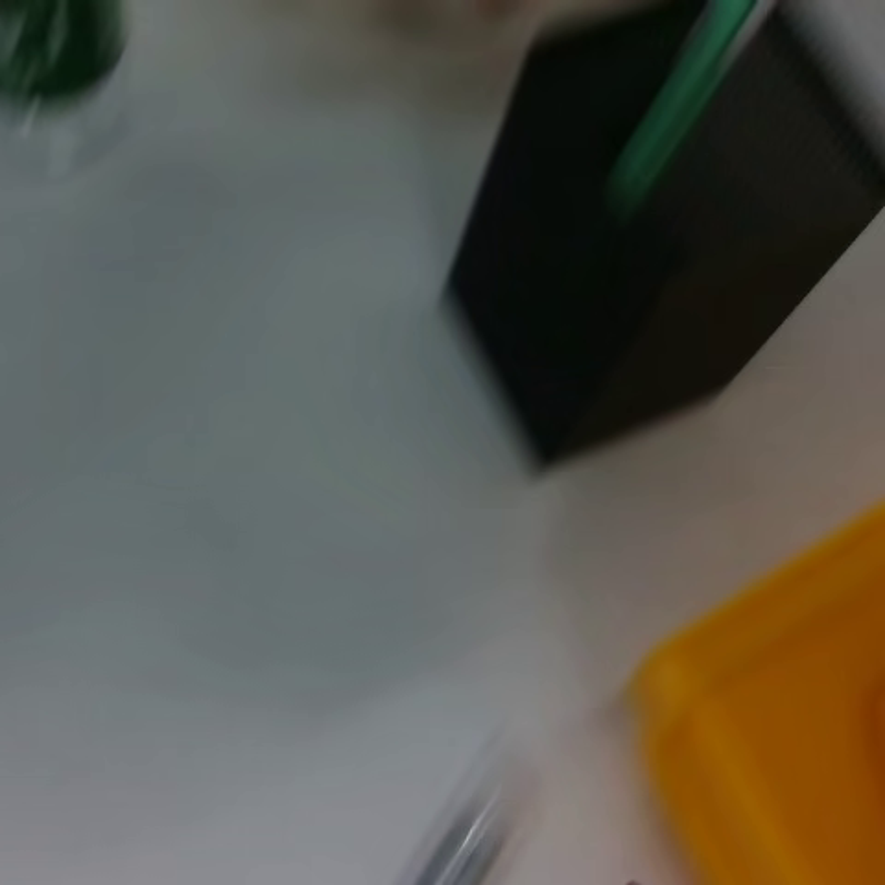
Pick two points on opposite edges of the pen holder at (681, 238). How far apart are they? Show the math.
True size ≈ 12.7 cm
Edge pixels: (453, 307), (842, 100)
Size in pixels = √((842 - 453)² + (307 - 100)²) = 441 px
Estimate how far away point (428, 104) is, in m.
0.396
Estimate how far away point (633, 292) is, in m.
0.283
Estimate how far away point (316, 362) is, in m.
0.359
